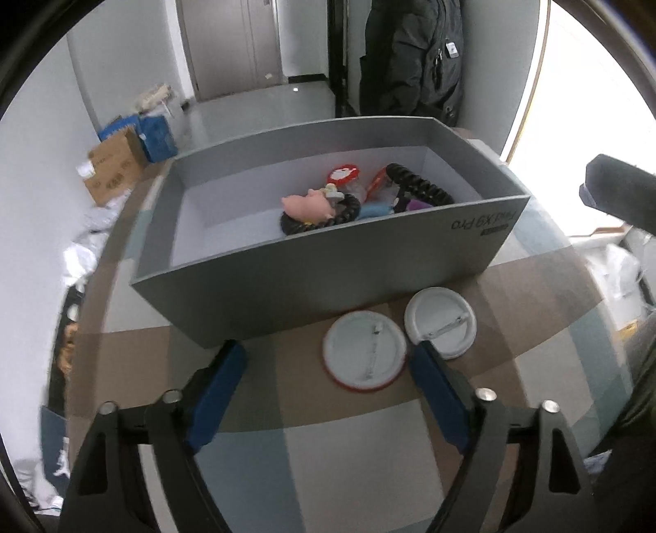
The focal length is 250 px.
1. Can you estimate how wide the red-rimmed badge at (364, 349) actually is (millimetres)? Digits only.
41
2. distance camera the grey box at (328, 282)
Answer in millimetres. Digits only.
103
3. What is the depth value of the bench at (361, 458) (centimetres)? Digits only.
9.1
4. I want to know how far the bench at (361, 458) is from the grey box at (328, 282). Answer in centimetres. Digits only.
8.1
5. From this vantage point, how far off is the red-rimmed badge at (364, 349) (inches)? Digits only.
4.7
